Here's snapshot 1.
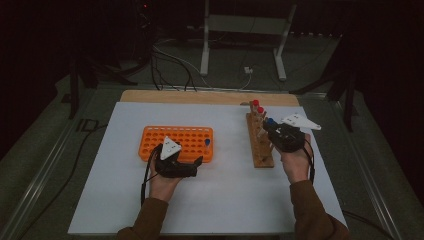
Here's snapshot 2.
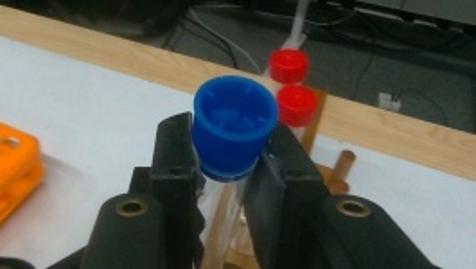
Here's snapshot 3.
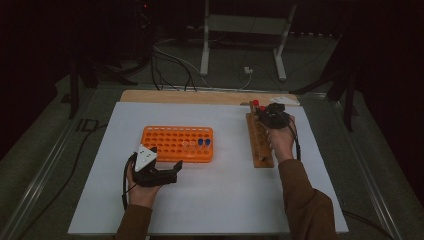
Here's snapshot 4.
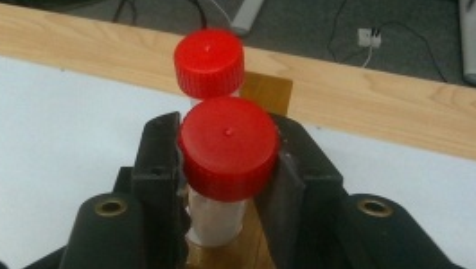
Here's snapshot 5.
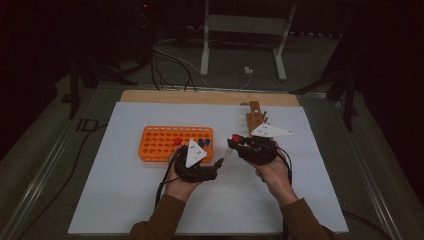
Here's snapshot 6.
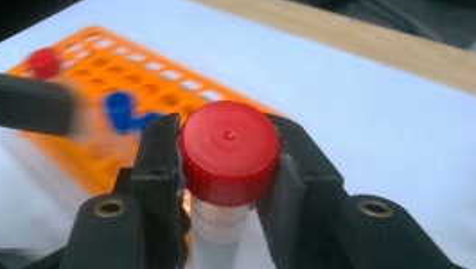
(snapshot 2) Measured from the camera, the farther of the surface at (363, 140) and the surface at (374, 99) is the surface at (374, 99).
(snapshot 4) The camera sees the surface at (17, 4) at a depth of 1.30 metres.
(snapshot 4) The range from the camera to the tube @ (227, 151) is 0.08 metres.
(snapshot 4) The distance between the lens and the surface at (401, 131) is 0.31 metres.
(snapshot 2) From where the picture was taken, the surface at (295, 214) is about 0.08 metres away.
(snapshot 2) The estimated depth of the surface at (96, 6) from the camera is 1.53 metres.
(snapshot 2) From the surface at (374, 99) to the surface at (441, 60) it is 0.48 metres.
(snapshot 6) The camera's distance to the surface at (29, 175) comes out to 0.31 metres.
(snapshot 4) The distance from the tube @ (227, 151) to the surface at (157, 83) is 0.25 metres.
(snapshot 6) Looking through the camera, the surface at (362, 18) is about 1.65 metres away.
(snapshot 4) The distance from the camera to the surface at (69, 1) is 1.42 metres.
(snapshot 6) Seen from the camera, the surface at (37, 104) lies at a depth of 0.15 metres.
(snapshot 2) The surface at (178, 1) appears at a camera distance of 1.80 metres.
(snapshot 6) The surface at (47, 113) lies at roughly 0.16 metres from the camera.
